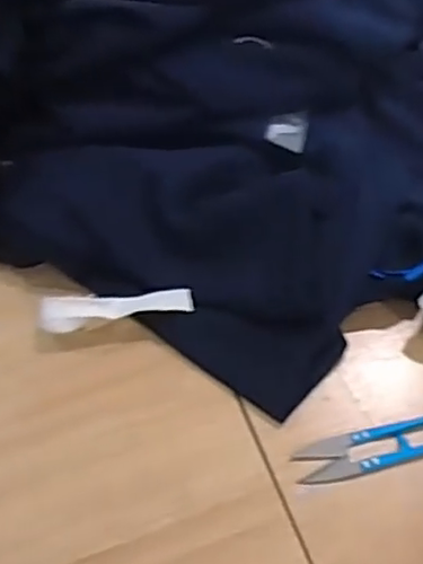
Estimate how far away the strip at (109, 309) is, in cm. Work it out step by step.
Edge pixels: (39, 316), (194, 306)
Physical size ≈ 11.3 cm
Size in pixels = sqrt((194 - 39)^2 + (316 - 306)^2) = 155 px
Focal length ≈ 700 px
Distance from the camera = focal length * physical size / size in pixels = 700 * 11.3 / 155 = 51.0 cm
